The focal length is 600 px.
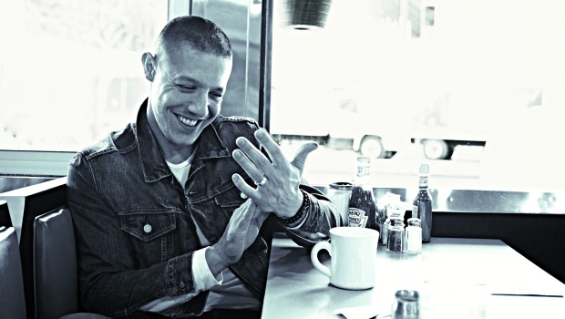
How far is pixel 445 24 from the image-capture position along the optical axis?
7.72 feet

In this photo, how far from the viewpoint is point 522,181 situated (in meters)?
2.38

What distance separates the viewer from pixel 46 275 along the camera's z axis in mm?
1584

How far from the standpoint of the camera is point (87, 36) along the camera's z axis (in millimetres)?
2463

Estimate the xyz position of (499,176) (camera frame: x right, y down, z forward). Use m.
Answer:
(0.86, 0.07, 2.38)

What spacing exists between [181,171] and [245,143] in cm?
50

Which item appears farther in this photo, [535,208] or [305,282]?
[535,208]

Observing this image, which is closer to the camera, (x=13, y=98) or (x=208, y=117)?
(x=208, y=117)

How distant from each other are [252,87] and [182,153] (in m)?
0.47

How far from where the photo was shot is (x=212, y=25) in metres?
2.01

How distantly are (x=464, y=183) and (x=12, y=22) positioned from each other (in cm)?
196

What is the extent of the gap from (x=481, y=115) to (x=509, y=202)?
0.36m

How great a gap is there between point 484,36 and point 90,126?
1620mm

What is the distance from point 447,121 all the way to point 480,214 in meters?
0.39

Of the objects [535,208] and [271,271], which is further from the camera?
[535,208]

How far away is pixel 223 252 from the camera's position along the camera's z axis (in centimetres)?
174

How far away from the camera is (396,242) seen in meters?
1.76

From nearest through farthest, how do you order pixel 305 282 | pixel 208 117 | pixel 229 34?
pixel 305 282, pixel 208 117, pixel 229 34

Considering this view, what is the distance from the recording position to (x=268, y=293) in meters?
1.36

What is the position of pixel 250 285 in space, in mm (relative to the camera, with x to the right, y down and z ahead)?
(-106, 412, 1965)

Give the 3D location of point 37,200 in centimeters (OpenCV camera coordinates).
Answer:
(-67, 11, 164)

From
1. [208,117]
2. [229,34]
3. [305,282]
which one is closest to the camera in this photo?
[305,282]

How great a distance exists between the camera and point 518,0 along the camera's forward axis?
2334 mm
